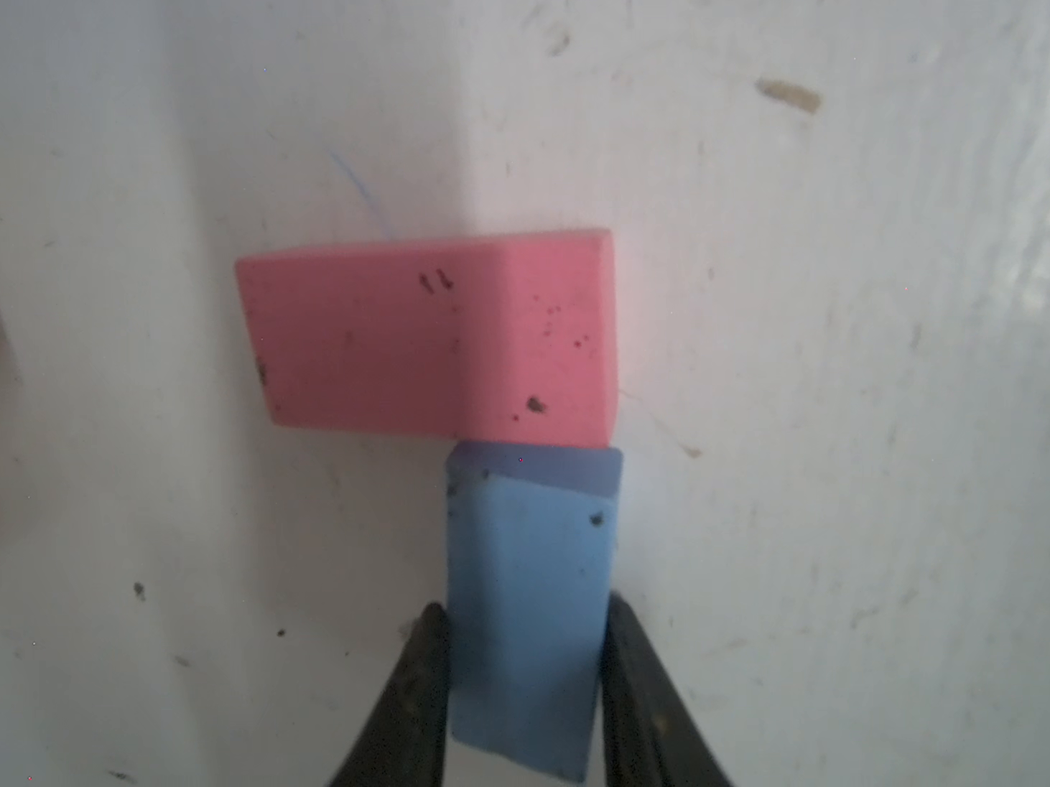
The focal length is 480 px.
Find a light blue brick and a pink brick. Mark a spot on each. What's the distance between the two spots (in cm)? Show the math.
Light blue brick: pixel (530, 537), depth: about 7.6 cm
Pink brick: pixel (429, 336), depth: about 7.2 cm
Difference in the image plane: about 3.3 cm
Depth difference = 7.6 - 7.2 = 0.4 cm
Straight-line distance = sqrt(difference in the image plane^2 + depth difference^2) = sqrt(3.3^2 + 0.4^2) = 3.3 cm
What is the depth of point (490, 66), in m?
0.073
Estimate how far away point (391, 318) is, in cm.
7.3
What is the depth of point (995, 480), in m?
0.070
